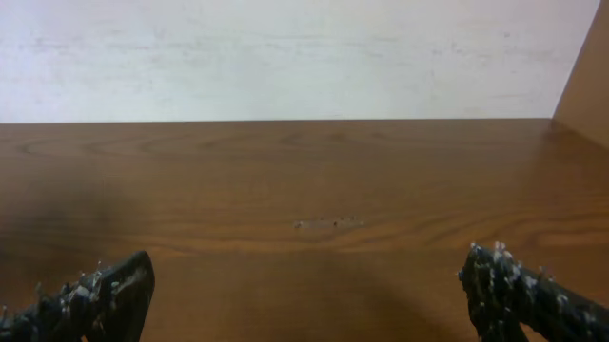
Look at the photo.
### The spot at [52, 124] — depth, in mm? Roughly is fine.
581 mm

### The spot at [377, 291] — depth, in mm? Roughly is fine.
282 mm

### The spot at [84, 323] — depth, in mm? Roughly is fine.
66 mm

### The spot at [23, 218] — depth, in mm? Roughly is fine.
361 mm

### The spot at [546, 81] — depth, in mm? Roughly is fine.
596 mm

